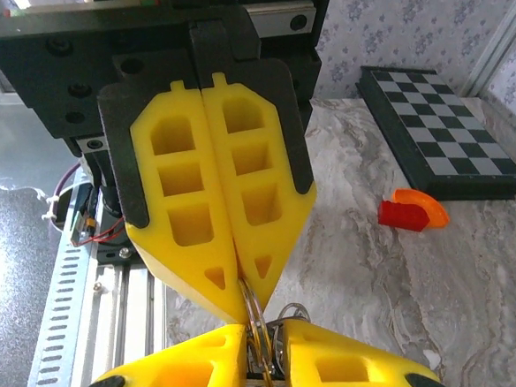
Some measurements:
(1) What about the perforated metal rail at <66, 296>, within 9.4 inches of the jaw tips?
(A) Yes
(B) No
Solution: (B) No
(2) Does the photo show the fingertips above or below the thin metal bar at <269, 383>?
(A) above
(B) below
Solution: (A) above
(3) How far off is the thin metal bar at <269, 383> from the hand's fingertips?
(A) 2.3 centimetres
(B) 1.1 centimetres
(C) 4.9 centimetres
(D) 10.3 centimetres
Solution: (B) 1.1 centimetres
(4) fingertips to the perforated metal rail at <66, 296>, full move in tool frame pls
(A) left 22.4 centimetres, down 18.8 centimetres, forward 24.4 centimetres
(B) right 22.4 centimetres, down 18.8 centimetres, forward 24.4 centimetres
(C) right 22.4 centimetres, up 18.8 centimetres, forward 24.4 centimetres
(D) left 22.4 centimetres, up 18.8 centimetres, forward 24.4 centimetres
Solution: (A) left 22.4 centimetres, down 18.8 centimetres, forward 24.4 centimetres
